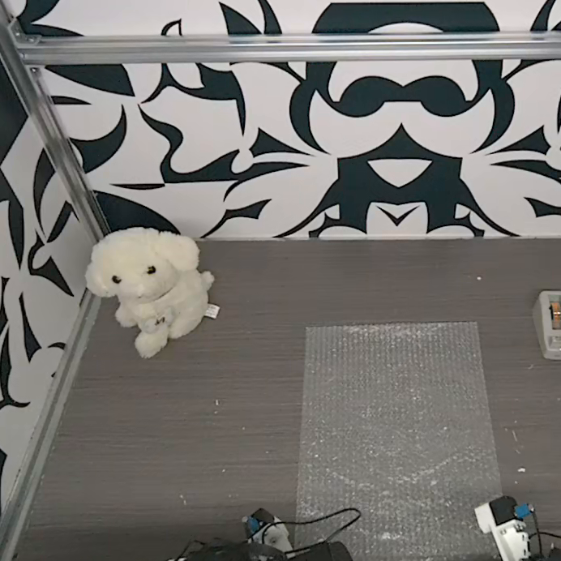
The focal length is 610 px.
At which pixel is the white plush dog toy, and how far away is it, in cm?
(164, 293), 98.9 cm
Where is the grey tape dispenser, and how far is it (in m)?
(555, 312), 1.055 m
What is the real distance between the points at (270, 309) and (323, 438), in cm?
27.6
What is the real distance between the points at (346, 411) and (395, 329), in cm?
17.8
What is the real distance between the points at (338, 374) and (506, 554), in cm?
42.0
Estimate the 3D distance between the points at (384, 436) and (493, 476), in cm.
17.4
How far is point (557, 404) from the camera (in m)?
1.003
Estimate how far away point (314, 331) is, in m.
1.080
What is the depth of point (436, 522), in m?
0.876
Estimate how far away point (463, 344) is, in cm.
106.8
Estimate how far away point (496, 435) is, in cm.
96.3
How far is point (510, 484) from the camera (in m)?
0.929
